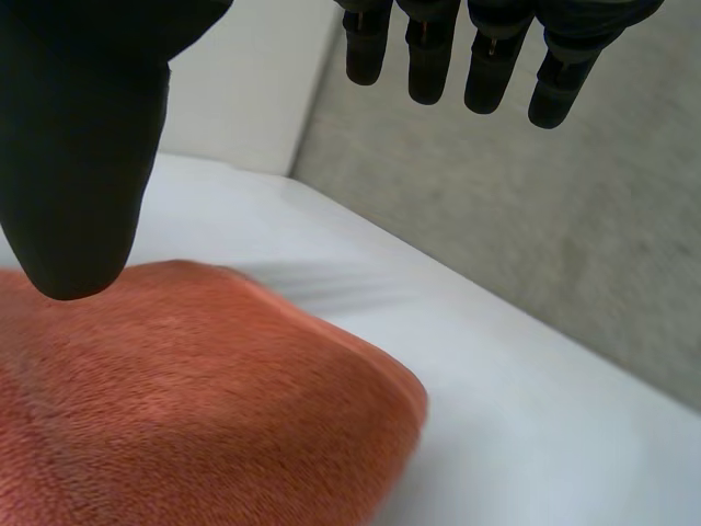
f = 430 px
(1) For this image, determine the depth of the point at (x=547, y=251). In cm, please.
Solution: 62.3 cm
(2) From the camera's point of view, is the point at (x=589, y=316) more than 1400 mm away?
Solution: no
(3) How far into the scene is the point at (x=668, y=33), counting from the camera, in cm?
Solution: 52.4 cm
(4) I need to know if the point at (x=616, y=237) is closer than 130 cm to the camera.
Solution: yes
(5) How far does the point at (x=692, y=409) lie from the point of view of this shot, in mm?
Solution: 514 mm
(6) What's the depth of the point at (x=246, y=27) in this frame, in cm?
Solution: 73.6 cm
